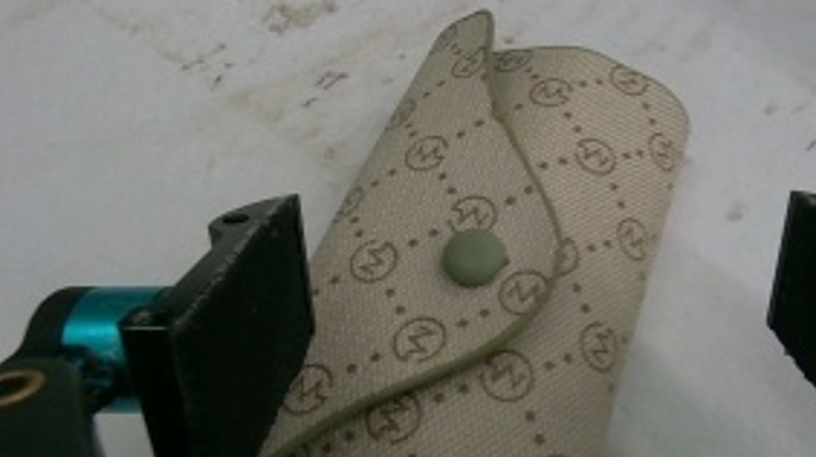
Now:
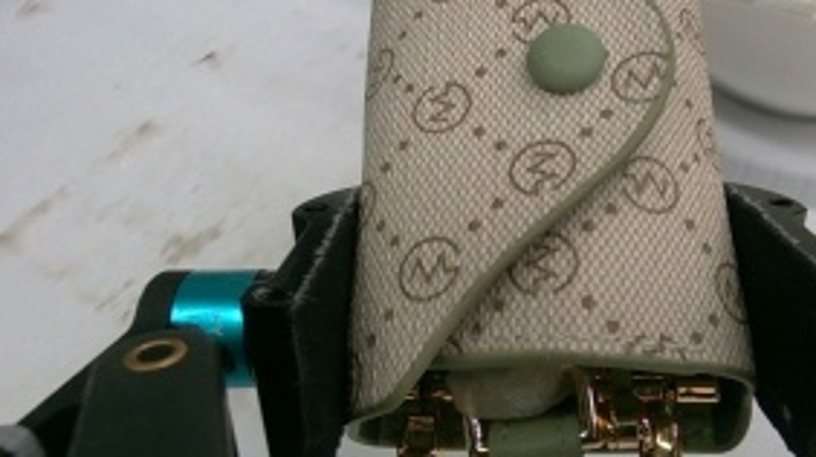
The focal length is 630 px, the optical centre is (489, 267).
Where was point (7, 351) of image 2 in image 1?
[67, 102]
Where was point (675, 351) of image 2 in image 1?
moved
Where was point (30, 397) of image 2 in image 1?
[95, 156]
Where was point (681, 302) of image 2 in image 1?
moved
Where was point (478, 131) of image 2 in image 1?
moved
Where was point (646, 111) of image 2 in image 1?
moved
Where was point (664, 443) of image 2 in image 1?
moved
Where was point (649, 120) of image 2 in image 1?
moved
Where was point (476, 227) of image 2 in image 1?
moved
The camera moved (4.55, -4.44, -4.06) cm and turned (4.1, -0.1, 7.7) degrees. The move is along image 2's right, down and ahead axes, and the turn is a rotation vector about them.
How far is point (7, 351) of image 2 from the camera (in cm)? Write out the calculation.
Match in image 1: (67, 102)
Lens distortion: small
Corrected for the turn = (67, 102) rotated by (-4.1, 0.1, -7.7) degrees = (59, 206)
Parallax in y = 206 - 351 = -145 px
Pixels from centre = 206 - 267 = -61 px
Depth = (focal length · move down - pixels from centre · move ahead) / parallax = (630 · (-4.44) - (-61) · (-4.06)) / (-145) = (-2797.2 - 247.66) / (-145) = -3044.86 / (-145) = 21.0 cm
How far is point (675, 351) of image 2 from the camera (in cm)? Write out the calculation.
Match in image 1: it moved, so can't triangulate
Estimated depth ≈ 8.5 cm
